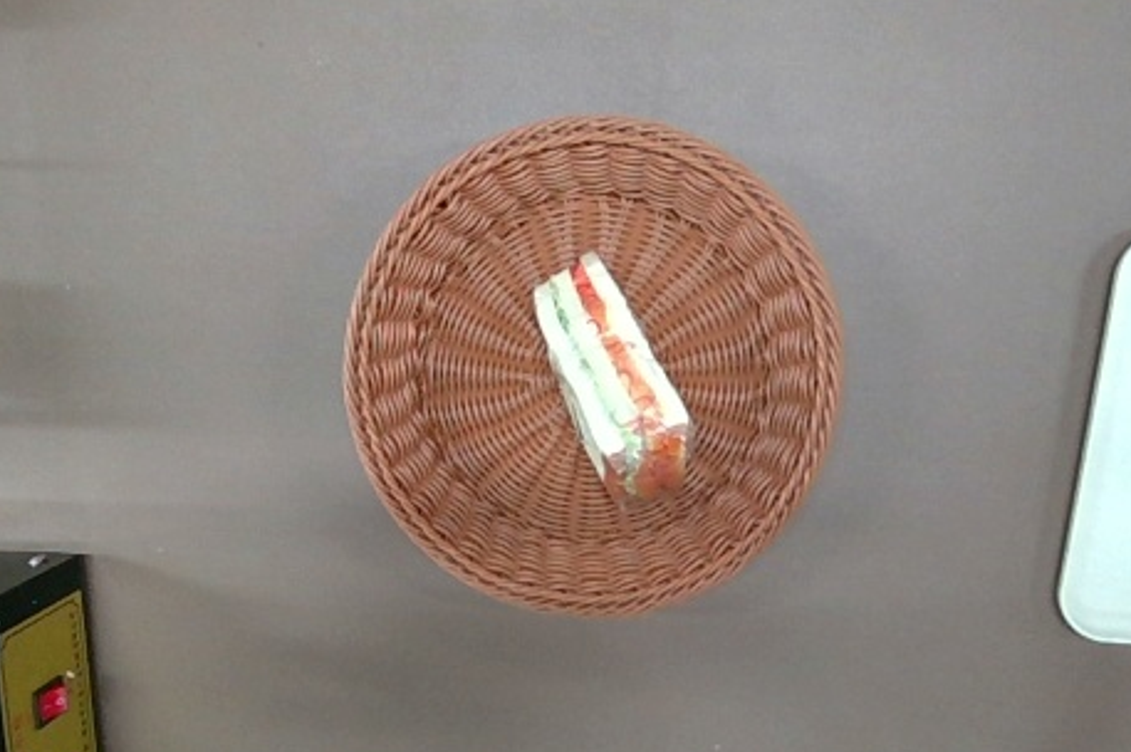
1. Determine the physical width of the reddish-brown basket at x=446, y=347. Roughly is fine.
290 millimetres
2. Distance from camera: which is greater, the reddish-brown basket at x=446, y=347 or the sandwich at x=614, y=379?
The reddish-brown basket
